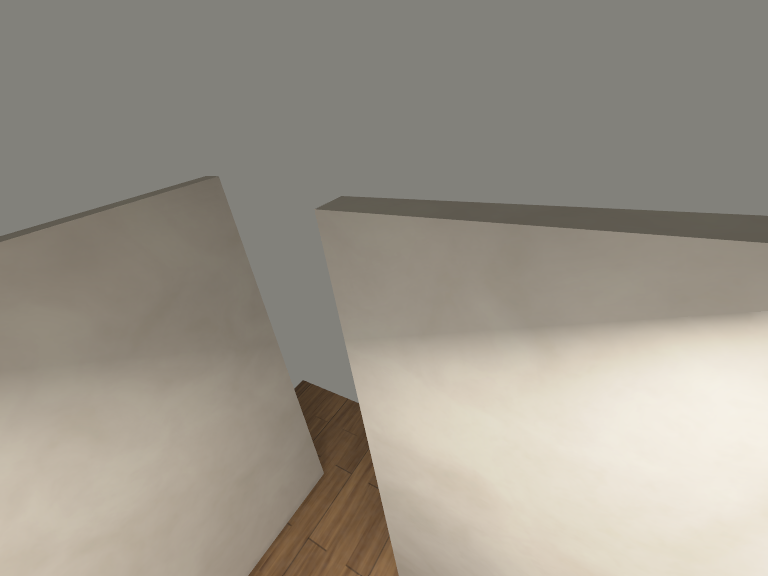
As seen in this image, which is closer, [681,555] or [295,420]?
[681,555]

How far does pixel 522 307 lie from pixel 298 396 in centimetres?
314.5

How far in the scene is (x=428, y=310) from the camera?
89.6cm

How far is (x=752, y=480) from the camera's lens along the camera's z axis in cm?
67.4

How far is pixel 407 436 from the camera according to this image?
48.92 inches

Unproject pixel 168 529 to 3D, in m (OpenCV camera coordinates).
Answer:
(-1.043, 1.169, 1.684)

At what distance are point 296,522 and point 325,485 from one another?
303mm

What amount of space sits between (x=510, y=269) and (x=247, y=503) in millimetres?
2205

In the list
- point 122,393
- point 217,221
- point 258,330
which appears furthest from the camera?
point 258,330

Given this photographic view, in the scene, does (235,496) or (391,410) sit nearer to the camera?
(391,410)

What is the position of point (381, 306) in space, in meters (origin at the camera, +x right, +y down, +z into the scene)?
(-0.007, 0.052, 0.981)

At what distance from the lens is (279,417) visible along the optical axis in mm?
2207

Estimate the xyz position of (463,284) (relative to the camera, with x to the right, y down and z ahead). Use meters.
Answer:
(0.183, -0.008, 0.801)

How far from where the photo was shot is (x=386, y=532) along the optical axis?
2.32m

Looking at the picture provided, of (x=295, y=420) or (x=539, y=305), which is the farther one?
(x=295, y=420)

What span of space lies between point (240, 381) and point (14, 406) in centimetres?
88.0

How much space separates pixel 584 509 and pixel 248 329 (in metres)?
1.63

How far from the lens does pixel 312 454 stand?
2.57 m

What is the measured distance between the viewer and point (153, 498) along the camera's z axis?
5.228 feet

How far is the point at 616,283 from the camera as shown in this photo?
628mm

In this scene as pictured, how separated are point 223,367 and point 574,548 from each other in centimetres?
163.2

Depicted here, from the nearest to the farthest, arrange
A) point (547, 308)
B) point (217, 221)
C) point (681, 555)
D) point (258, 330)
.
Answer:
point (547, 308) → point (681, 555) → point (217, 221) → point (258, 330)

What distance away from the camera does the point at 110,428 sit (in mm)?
1393
